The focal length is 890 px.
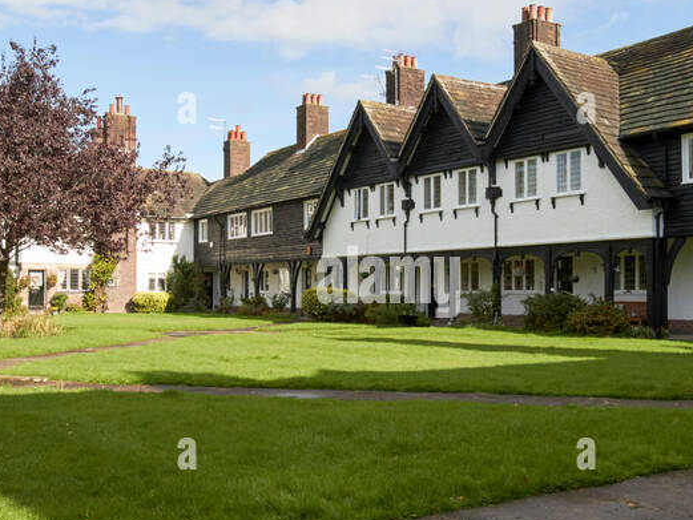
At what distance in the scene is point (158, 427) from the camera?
32.3ft

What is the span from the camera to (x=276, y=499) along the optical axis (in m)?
6.46

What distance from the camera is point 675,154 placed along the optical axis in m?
27.4

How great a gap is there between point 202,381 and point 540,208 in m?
18.8

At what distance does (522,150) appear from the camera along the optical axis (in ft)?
105

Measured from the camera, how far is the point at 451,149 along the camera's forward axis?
35538 millimetres

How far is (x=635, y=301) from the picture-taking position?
97.1ft

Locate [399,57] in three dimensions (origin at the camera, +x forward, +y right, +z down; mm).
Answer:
(43217, 2590, -9444)

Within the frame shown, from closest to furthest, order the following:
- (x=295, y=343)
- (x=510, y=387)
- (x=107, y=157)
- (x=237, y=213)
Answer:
(x=510, y=387) → (x=295, y=343) → (x=107, y=157) → (x=237, y=213)

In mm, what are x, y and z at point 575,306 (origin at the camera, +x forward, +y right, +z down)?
(28443, 7403, 1526)

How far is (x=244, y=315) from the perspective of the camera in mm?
48055

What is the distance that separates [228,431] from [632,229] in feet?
68.6

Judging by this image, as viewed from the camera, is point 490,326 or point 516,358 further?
point 490,326

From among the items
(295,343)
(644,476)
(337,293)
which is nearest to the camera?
(644,476)

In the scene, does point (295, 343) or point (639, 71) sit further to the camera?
point (639, 71)

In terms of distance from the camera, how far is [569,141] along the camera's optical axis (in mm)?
29700

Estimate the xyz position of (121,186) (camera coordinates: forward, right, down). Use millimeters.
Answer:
(29916, -7293, -2313)

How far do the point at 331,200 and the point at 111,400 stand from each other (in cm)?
3197

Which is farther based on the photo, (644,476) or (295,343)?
(295,343)

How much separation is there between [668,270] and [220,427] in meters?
20.7

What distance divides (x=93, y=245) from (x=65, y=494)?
2406 cm

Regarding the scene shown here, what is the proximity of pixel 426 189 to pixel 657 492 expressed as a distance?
101 feet

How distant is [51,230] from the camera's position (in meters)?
28.6
